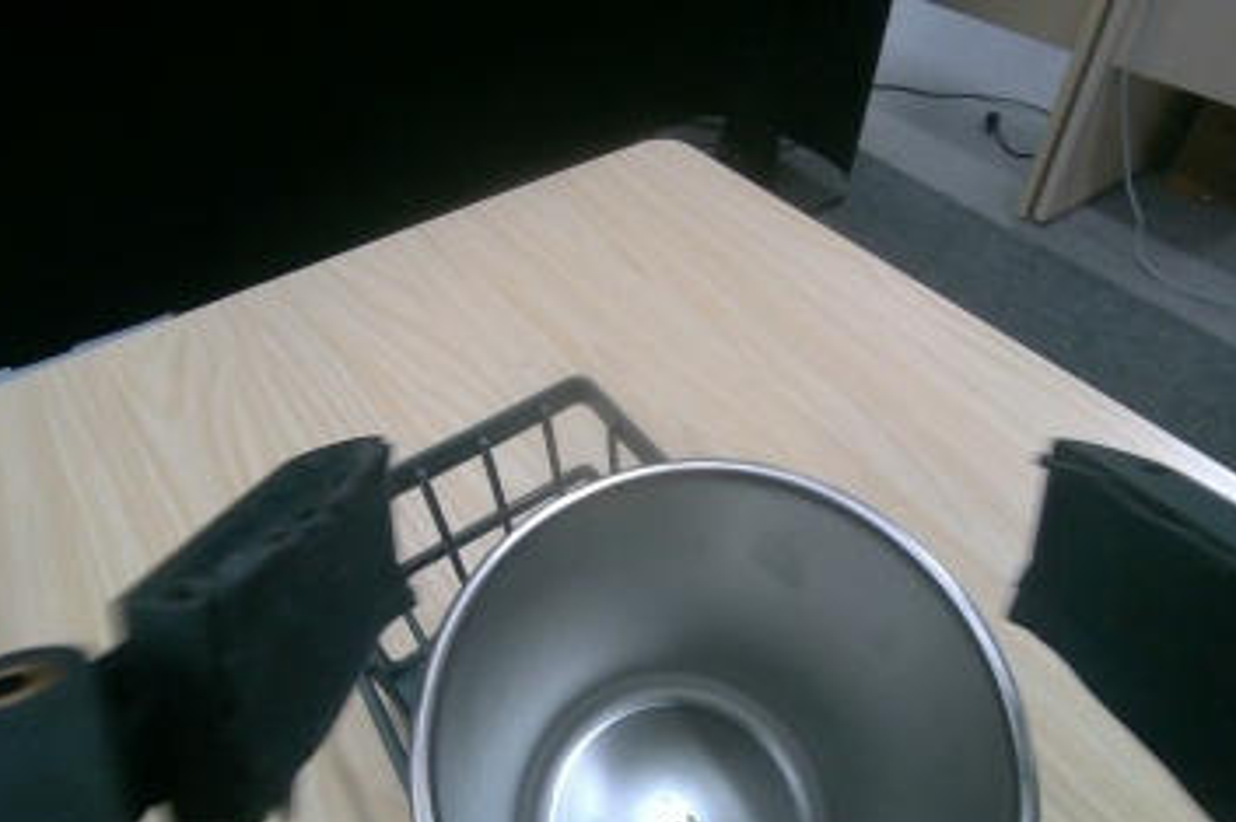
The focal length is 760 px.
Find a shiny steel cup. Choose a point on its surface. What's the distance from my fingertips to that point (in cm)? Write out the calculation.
Where the fingertips would meet: pixel (699, 463), depth ≈ 11.2 cm
Shiny steel cup: pixel (814, 655), depth ≈ 15.1 cm
Ahead = object depth - fingertip depth = 15.1 - 11.2 = 3.9 cm
Right of the fingertips ≈ 2.6 cm
Down from the fingertips ≈ 4.1 cm
Straight-line distance = √(ahead² + right² + down²) = √(3.9² + 2.6² + 4.1²) = 6.2 cm
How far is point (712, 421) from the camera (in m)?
0.353
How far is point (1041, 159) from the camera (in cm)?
148.3
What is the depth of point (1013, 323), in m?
1.363
